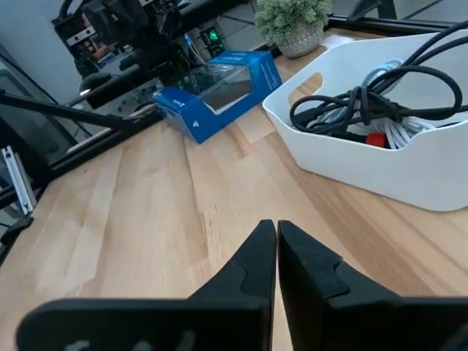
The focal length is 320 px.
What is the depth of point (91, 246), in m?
0.409
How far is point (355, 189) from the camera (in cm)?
29.1
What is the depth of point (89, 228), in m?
0.452
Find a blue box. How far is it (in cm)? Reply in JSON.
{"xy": [229, 84], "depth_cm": 51.7}
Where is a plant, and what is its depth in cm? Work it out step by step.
Position in the image: (282, 14)
Endpoints: (255, 22), (327, 22)
Apparent size = 327 - 255 = 72 px
Real size ≈ 13.4 cm
Depth = focal length * real size / apparent size = 320 * 13.4 / 72 = 59.6 cm
